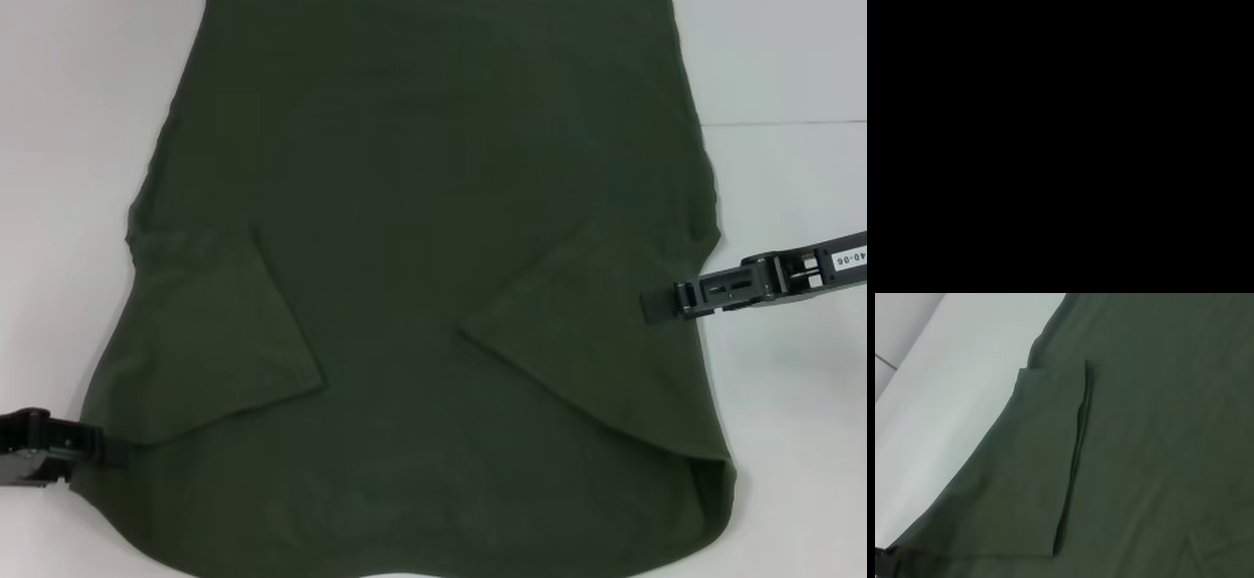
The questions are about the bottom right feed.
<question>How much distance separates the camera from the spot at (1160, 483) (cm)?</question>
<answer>About 39.0 centimetres.</answer>
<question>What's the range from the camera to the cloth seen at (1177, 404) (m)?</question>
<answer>About 0.417 metres.</answer>
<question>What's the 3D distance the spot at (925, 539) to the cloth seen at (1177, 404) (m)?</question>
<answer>About 0.275 metres.</answer>
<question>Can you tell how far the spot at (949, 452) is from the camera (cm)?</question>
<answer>About 61.6 centimetres.</answer>
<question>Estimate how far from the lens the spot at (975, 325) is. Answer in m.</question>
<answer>About 0.736 metres.</answer>
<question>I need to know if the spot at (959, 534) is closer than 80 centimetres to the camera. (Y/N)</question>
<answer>Y.</answer>
